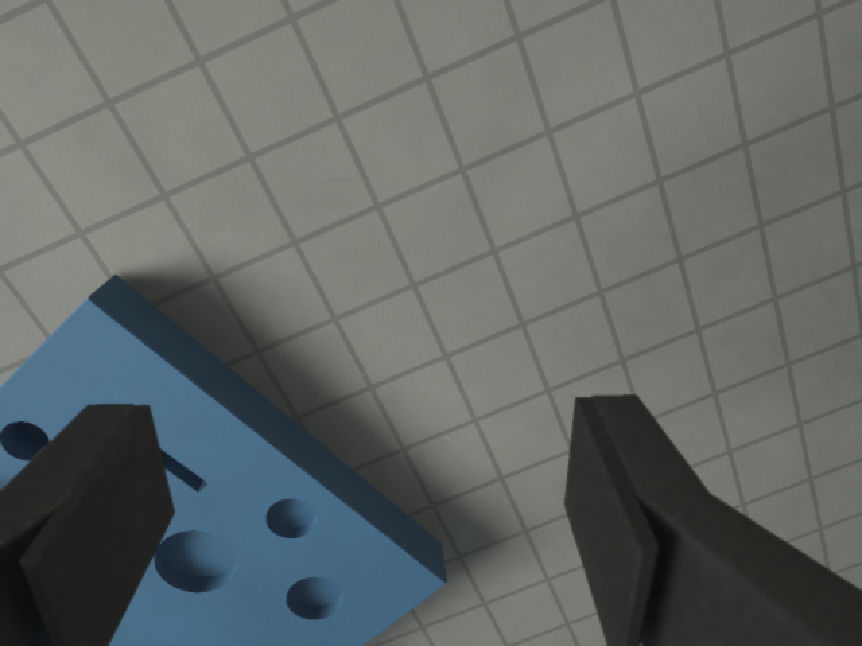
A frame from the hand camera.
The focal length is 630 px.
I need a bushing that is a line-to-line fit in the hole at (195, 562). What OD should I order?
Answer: around 2.5 centimetres
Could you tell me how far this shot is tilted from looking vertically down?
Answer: around 23°
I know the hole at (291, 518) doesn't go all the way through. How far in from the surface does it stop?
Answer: around 0.5 centimetres
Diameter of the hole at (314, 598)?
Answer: around 1.9 centimetres
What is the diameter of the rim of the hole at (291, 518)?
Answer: around 1.5 centimetres
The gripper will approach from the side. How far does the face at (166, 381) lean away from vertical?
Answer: around 90°
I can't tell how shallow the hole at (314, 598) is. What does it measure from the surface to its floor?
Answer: around 0.6 centimetres
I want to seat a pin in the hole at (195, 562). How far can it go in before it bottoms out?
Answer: around 0.7 centimetres
